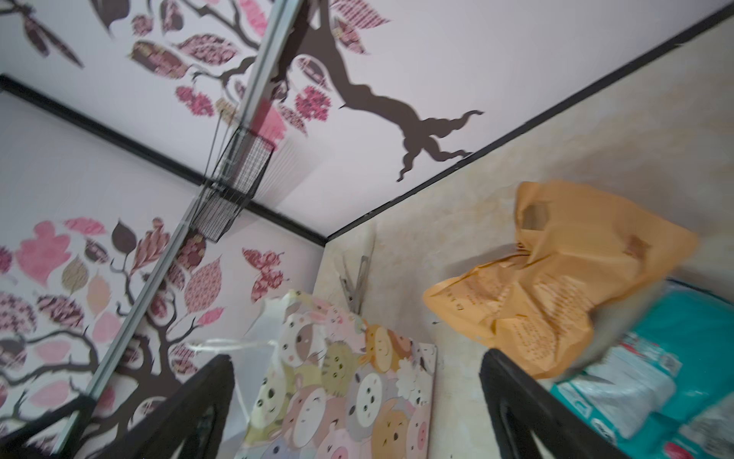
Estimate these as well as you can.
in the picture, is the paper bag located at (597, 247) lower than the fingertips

No.

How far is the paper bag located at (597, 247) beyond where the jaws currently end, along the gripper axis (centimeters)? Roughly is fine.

Estimated 15 cm.

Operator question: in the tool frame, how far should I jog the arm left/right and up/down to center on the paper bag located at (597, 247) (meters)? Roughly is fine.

You'd move 0.24 m to the right and 0.05 m down.

